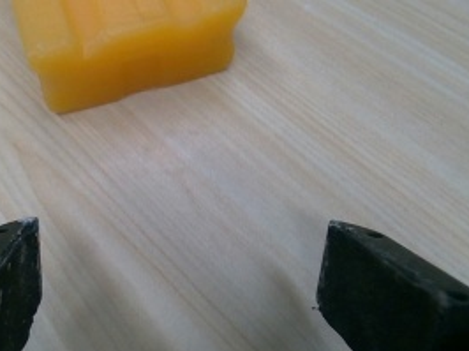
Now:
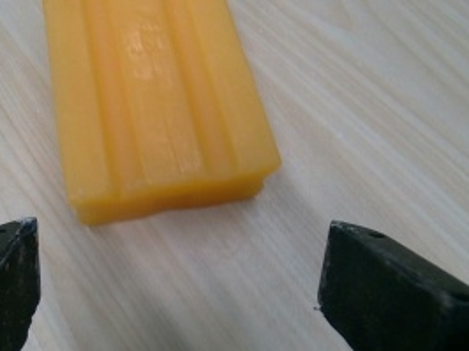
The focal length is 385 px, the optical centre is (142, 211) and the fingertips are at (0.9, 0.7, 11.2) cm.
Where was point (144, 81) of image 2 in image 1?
out of view
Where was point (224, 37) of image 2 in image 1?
out of view
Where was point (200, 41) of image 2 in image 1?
out of view
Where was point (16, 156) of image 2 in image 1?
out of view
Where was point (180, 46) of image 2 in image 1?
out of view
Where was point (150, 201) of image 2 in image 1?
[117, 66]
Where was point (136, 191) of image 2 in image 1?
[99, 45]
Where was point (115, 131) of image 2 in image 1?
out of view
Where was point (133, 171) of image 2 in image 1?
[92, 19]
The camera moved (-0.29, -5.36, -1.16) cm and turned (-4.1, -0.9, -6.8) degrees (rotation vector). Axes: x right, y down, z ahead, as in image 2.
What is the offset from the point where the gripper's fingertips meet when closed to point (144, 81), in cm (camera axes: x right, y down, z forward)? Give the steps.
Same point in image 1: out of view, so can't triangulate
Depth ~ 13.5 cm
Right of the camera = (x - centre x) * depth / focal length = (144 - 142) * 13.5 / 385 = 0.1 cm
Down from the camera = (y - centre y) * depth / focal length = (81 - 211) * 13.5 / 385 = -4.6 cm
From the fingertips = (right, down, depth) - fingertips = (0.1, -4.6, 13.5) - (0.9, 0.7, 11.2) = (-0.8, -5.3, 2.3) cm
Would the fingertips close on that exact spot? no
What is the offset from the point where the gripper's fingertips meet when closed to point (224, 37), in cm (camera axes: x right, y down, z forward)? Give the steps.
Same point in image 1: out of view, so can't triangulate
Depth ~ 14.1 cm
Right of the camera = (x - centre x) * depth / focal length = (224 - 142) * 14.1 / 385 = 3.0 cm
Down from the camera = (y - centre y) * depth / focal length = (37 - 211) * 14.1 / 385 = -6.4 cm
From the fingertips = (right, down, depth) - fingertips = (3.0, -6.4, 14.1) - (0.9, 0.7, 11.2) = (2.1, -7.1, 2.9) cm
Would the fingertips close on that exact spot? no
